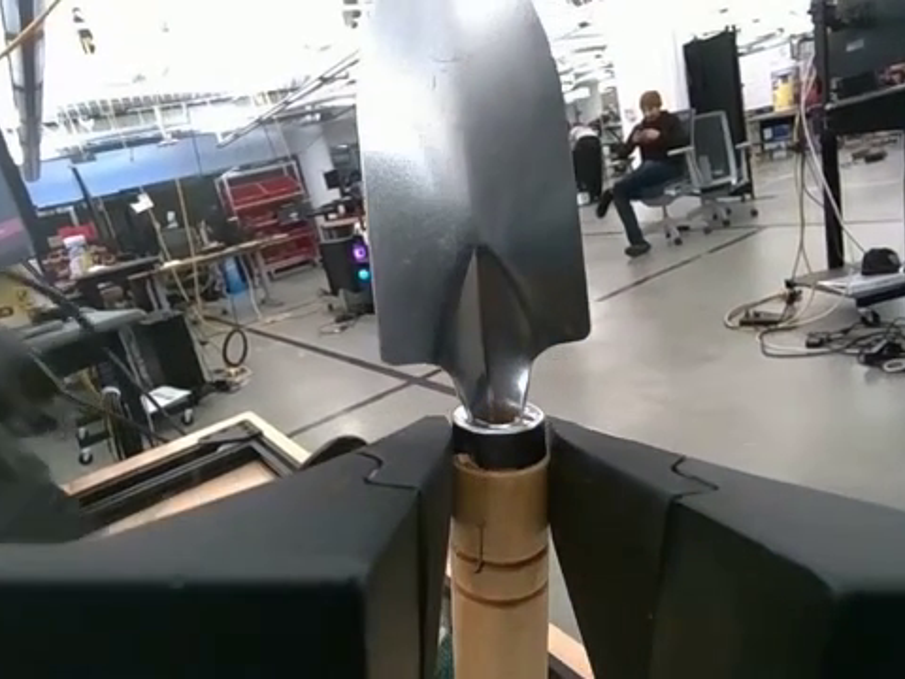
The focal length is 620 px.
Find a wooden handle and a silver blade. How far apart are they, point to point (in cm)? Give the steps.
Wooden handle: at (502, 534), depth ≈ 9.3 cm
Silver blade: at (476, 246), depth ≈ 9.3 cm
Offset in the image plane ≈ 4.4 cm
Depth offset = 9.3 − 9.3 = 0.0 cm
Straight-line distance = √(offset in the image plane² + depth offset²) = √(4.4² + 0.0²) = 4.4 cm
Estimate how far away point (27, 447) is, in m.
0.301
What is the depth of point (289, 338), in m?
4.939
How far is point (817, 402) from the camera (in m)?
2.219
